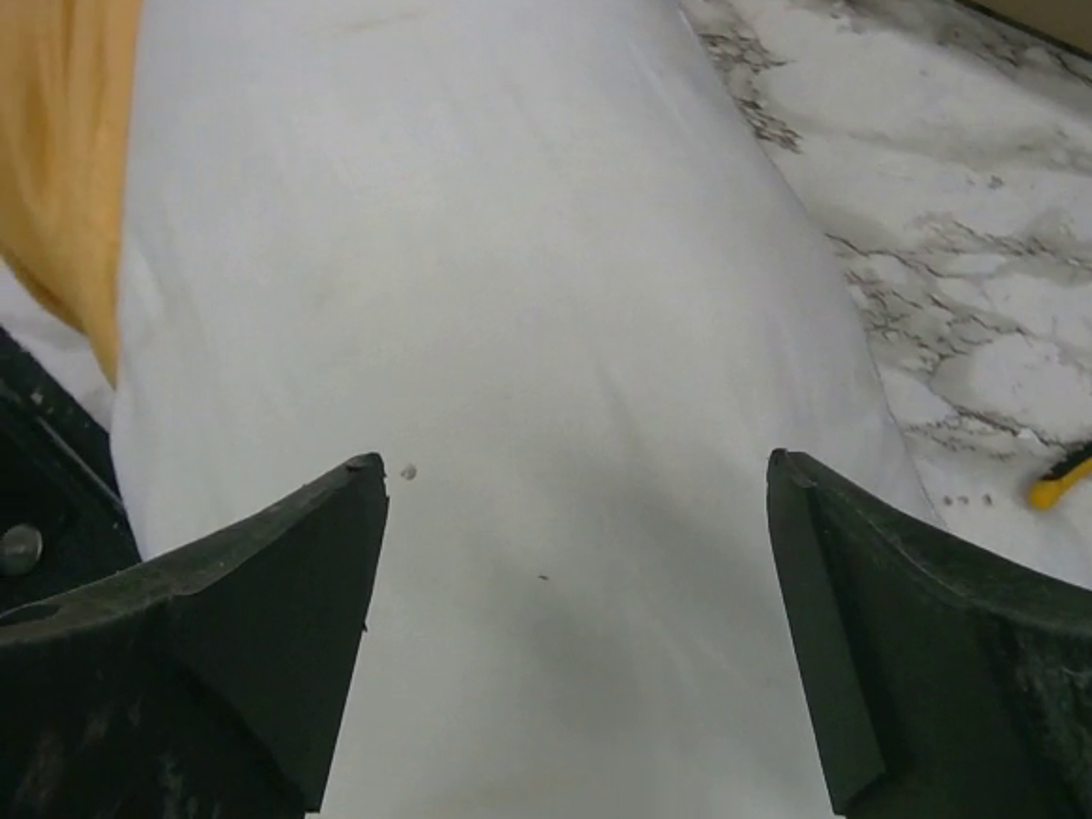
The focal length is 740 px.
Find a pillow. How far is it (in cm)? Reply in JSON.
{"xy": [565, 294], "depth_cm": 21.5}
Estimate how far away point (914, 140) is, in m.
0.399
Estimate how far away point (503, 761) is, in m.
0.193
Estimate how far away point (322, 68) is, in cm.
23.8
